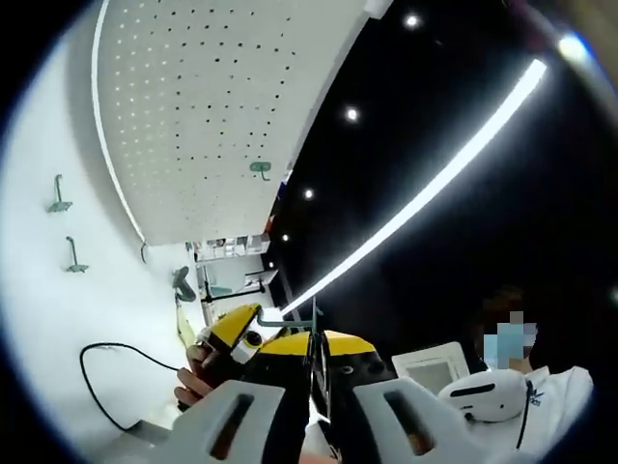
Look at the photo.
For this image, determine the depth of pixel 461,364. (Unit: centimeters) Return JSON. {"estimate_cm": 118.8}
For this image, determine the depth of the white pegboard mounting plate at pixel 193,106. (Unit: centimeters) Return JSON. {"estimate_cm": 21.8}
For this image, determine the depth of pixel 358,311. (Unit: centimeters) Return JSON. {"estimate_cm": 318.5}
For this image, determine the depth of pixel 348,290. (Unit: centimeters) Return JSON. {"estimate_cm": 335.8}
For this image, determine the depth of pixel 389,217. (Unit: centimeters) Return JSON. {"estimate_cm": 244.7}
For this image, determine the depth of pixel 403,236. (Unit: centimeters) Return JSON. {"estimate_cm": 233.1}
